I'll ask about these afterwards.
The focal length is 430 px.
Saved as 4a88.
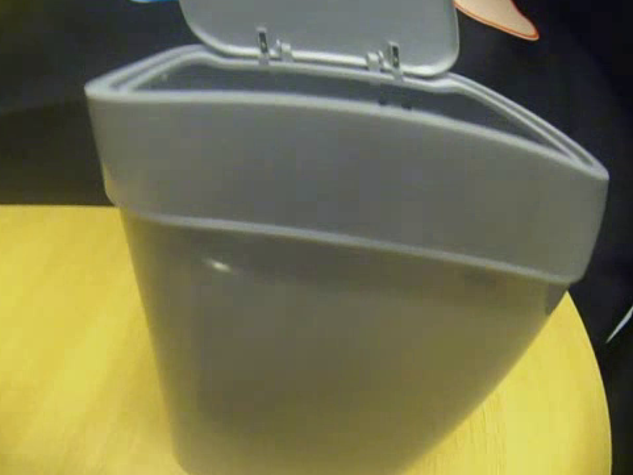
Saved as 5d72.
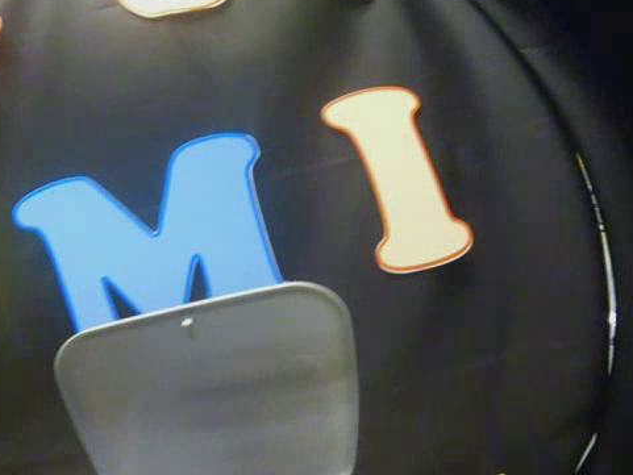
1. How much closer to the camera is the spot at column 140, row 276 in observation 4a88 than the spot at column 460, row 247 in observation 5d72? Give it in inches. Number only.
17.7
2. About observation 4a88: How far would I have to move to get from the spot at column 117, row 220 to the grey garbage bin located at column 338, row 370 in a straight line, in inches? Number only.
18.5
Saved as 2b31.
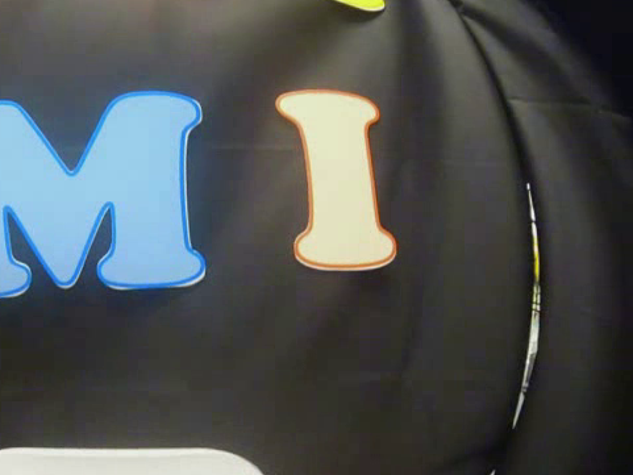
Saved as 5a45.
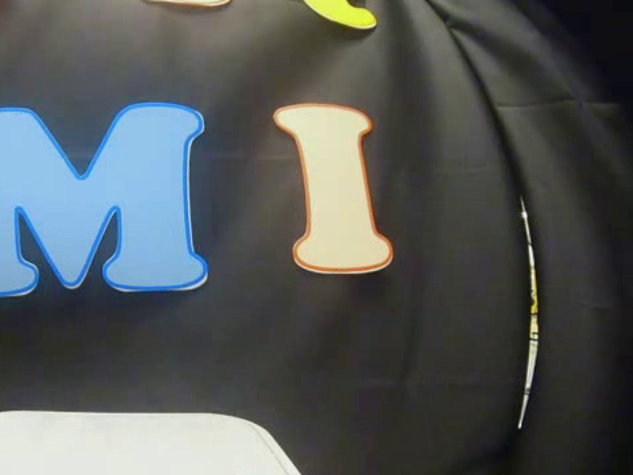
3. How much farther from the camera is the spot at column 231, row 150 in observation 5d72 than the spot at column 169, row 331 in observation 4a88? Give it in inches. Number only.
14.4
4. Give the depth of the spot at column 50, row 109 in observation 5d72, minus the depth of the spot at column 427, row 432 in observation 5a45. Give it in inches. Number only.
-6.4
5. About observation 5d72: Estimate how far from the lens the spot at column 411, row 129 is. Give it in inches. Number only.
23.7
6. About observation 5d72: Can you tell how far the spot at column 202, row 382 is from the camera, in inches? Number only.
9.5
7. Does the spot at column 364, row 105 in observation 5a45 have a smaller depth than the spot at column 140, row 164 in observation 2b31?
No.
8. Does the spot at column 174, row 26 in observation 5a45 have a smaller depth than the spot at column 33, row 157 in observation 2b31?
No.
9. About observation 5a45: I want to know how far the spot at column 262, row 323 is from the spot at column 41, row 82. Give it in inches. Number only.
18.9
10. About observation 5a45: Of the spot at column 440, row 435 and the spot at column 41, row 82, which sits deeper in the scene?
spot at column 440, row 435
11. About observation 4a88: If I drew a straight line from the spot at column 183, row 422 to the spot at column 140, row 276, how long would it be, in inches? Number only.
4.6
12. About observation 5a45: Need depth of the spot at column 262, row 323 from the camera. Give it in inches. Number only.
21.5
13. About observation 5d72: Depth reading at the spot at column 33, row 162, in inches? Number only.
18.2
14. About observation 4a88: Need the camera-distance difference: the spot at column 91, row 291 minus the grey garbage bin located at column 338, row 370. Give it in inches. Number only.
9.3
